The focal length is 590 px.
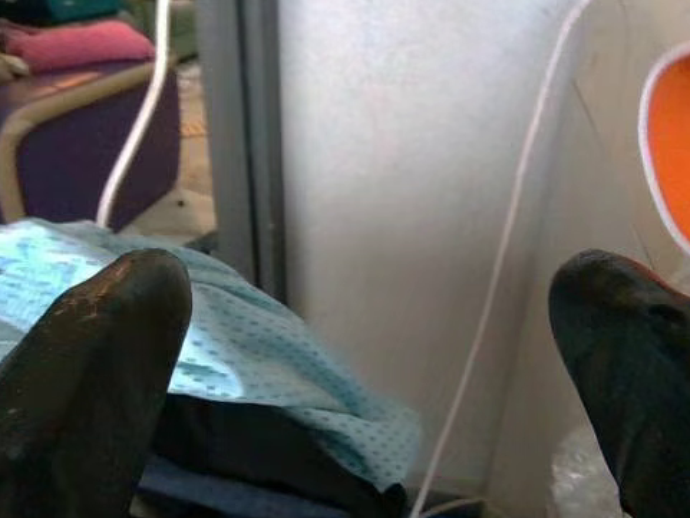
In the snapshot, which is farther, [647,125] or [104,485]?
[647,125]

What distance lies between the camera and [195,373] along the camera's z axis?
8.10 inches

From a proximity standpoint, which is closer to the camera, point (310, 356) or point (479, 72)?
point (310, 356)

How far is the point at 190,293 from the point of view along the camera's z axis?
4.23 inches

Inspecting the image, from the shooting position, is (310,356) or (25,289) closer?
(25,289)

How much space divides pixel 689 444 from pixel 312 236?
0.666 metres

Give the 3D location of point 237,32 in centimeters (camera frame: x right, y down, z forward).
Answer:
(-10.7, -22.5, 56.8)

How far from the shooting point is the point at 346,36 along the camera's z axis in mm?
605

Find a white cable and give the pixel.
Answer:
(511, 218)

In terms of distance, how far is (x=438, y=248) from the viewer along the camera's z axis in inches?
27.61

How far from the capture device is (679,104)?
161 mm

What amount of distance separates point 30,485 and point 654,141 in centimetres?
16.9

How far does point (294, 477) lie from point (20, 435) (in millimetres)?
155

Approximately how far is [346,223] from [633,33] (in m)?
0.408

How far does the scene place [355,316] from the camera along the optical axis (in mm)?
770

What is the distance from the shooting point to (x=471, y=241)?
68.7 cm

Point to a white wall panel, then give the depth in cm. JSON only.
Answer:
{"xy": [441, 118], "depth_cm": 62.7}

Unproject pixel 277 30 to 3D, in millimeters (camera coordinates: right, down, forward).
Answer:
(-72, -243, 610)

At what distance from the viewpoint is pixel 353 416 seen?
25.2 cm
